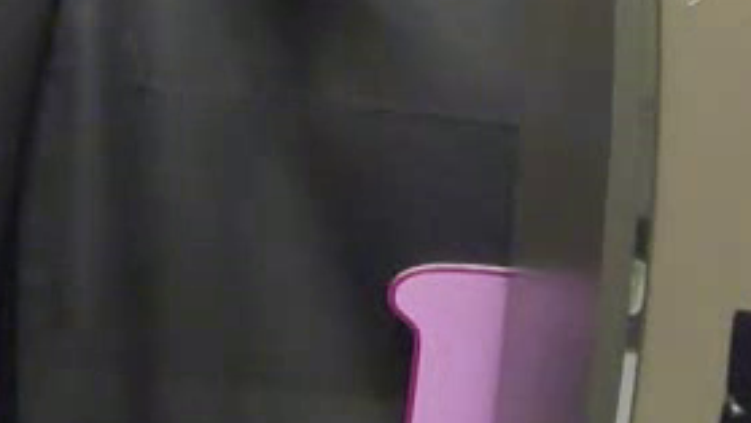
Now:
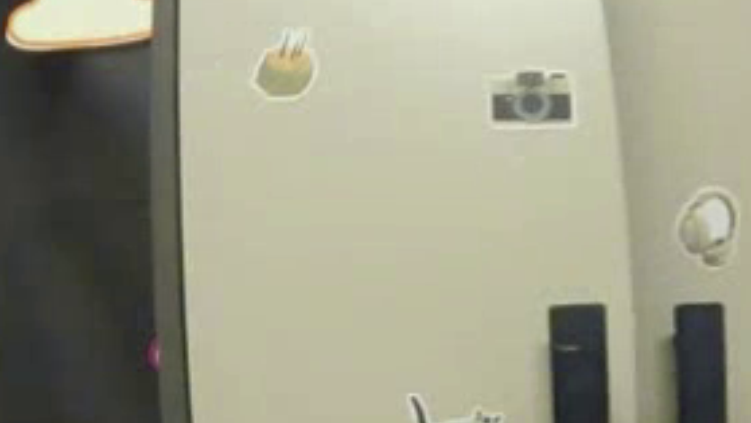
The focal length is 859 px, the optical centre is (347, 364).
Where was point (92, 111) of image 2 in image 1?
[354, 0]
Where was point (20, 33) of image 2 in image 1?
out of view
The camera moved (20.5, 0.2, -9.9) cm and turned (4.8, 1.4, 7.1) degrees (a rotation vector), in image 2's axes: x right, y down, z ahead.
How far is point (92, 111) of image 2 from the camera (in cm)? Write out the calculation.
Match in image 1: (354, 0)
Lens distortion: too large to triangulate
Depth by eye ≈ 80.8 cm
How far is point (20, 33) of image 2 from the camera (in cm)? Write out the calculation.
Match in image 1: out of view, so can't triangulate
Depth by eye ≈ 78.8 cm
